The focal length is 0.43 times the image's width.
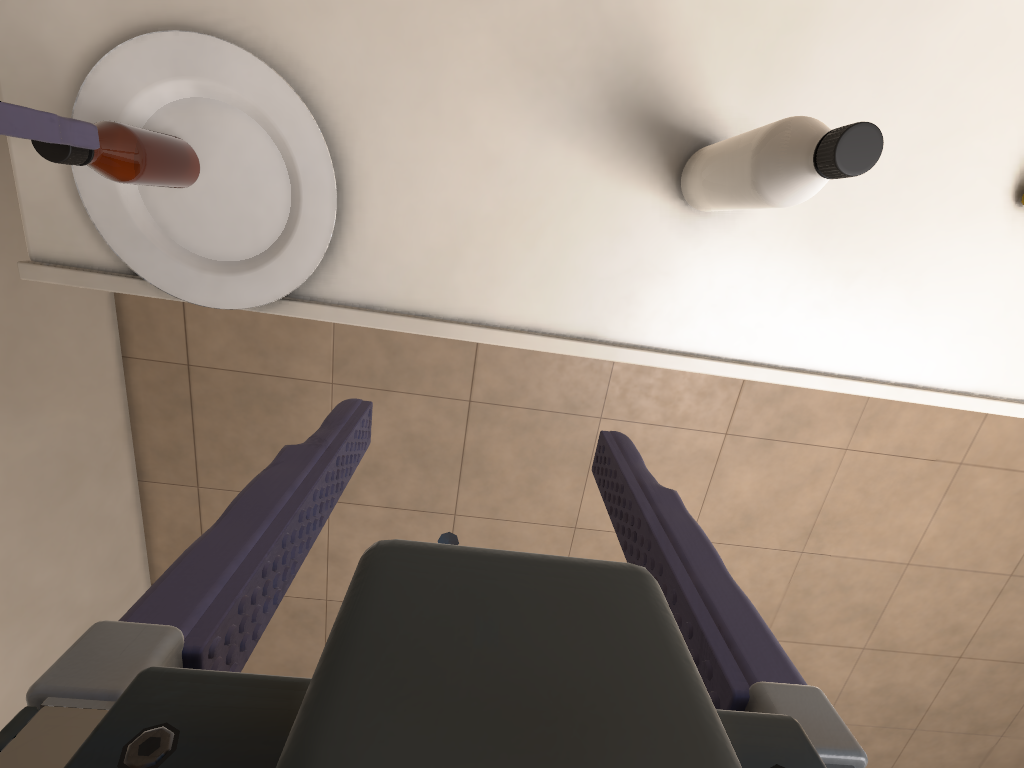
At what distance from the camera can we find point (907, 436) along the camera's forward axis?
1.643 m

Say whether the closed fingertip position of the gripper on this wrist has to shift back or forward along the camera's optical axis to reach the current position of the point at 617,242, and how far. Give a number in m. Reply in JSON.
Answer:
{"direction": "forward", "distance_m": 0.355}

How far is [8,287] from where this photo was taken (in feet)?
3.549

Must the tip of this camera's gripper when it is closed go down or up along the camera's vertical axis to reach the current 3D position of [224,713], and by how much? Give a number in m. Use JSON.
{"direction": "down", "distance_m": 0.016}

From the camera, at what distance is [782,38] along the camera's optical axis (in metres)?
0.462

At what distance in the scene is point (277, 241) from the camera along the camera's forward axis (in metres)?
0.503

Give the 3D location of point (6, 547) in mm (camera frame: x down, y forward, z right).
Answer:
(410, 1160, -1268)

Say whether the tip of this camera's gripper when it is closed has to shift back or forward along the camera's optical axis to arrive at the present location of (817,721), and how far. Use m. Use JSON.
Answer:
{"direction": "back", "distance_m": 0.098}

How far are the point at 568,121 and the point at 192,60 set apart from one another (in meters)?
0.366

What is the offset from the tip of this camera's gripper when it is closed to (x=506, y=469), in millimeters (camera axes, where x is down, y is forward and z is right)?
(283, 1465, -10)

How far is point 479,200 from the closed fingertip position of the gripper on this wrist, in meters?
0.401

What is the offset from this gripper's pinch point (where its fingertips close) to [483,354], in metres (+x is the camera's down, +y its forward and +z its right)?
(-0.114, 1.324, -0.082)

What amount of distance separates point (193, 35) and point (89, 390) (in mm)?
1355

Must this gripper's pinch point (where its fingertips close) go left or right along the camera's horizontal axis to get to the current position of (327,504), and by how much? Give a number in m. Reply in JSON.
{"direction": "left", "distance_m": 0.038}

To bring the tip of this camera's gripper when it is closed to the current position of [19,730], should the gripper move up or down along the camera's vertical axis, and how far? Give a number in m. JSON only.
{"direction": "down", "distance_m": 0.021}

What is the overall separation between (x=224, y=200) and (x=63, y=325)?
1167mm

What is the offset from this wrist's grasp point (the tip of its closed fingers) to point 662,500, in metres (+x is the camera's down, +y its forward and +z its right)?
(0.013, -0.042, 0.050)

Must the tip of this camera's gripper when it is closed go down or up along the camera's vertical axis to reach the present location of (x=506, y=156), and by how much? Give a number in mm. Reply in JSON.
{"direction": "up", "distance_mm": 260}

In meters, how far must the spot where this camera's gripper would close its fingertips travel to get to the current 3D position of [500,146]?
0.417

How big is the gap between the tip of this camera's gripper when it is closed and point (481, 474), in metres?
1.502
